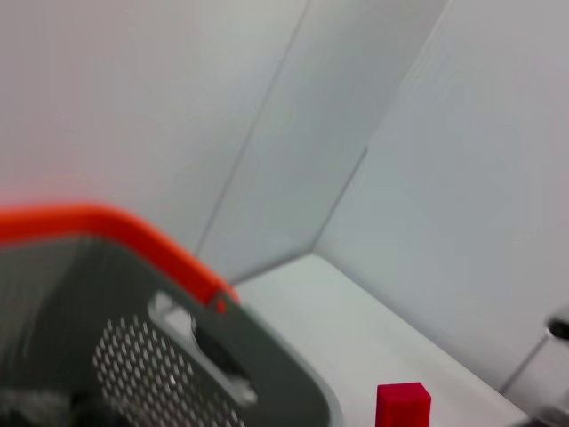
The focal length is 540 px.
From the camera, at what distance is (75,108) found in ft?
1.268

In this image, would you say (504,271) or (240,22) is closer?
(240,22)

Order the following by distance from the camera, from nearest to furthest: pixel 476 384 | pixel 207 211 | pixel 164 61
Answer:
pixel 164 61 < pixel 207 211 < pixel 476 384

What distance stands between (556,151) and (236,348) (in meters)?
0.612

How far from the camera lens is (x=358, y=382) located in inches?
28.27

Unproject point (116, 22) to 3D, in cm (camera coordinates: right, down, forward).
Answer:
(-11.0, -13.3, 37.2)

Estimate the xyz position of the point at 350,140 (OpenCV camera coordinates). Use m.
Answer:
(0.112, -0.120, 0.841)

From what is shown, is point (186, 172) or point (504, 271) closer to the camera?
point (186, 172)

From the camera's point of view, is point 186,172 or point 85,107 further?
point 186,172

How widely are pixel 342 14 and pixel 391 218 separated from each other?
0.414 metres

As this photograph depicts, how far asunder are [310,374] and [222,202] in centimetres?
30.3

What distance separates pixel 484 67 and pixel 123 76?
1.979 feet

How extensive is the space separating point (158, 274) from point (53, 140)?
5.07 inches

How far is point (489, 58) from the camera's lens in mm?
812

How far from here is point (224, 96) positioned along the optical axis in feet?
1.696

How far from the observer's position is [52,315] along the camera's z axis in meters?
0.453

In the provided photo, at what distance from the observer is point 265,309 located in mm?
774

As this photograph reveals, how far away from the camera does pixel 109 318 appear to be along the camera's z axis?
0.461m

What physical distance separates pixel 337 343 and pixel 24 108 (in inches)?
21.69

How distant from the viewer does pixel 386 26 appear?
707 mm

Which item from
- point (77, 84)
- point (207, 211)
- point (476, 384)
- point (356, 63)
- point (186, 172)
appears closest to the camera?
point (77, 84)

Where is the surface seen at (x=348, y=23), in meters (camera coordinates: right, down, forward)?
(0.080, -0.222, 0.625)

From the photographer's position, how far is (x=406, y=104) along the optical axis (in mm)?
880
